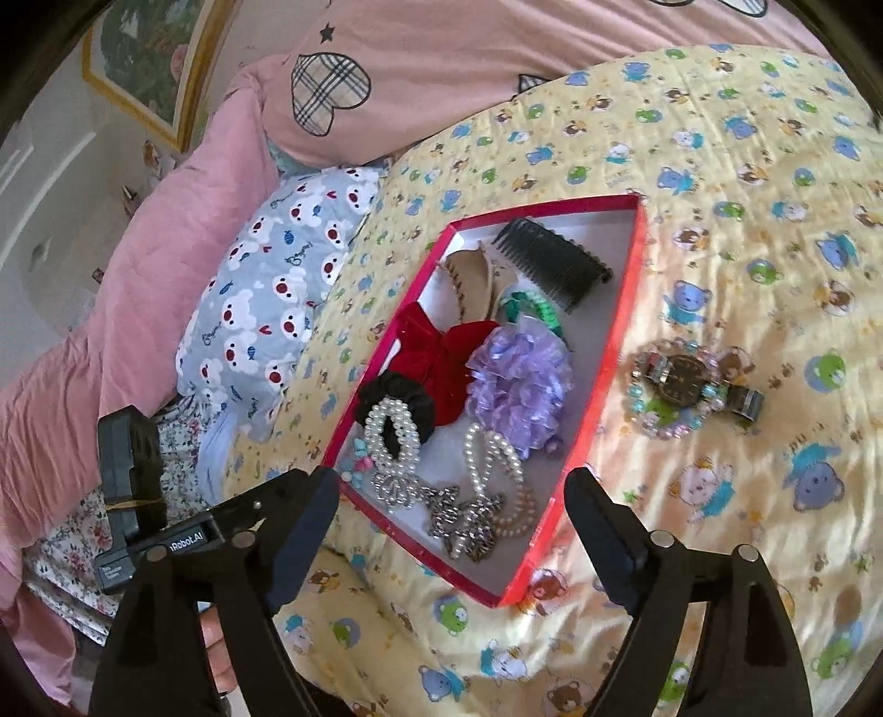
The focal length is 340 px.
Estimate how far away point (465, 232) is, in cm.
34.6
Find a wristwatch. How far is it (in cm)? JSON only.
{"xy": [684, 381], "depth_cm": 16.0}
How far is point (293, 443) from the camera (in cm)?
39.9
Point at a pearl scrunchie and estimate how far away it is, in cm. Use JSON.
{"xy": [389, 435], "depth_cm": 26.2}
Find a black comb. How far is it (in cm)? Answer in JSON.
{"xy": [552, 260], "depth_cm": 25.4}
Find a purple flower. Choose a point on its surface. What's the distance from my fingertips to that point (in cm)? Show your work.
Where the fingertips would meet: at (450, 471), depth ≈ 12.9 cm
Purple flower: at (518, 386), depth ≈ 18.9 cm
Forward = object depth - fingertip depth = 18.9 - 12.9 = 6.0 cm
Right of the fingertips ≈ 3.9 cm
Down from the fingertips ≈ -3.1 cm
Distance = sqrt(forward^2 + right^2 + down^2) = sqrt(6.0^2 + 3.9^2 + (-3.1)^2) = 7.8 cm
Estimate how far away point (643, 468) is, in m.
0.16
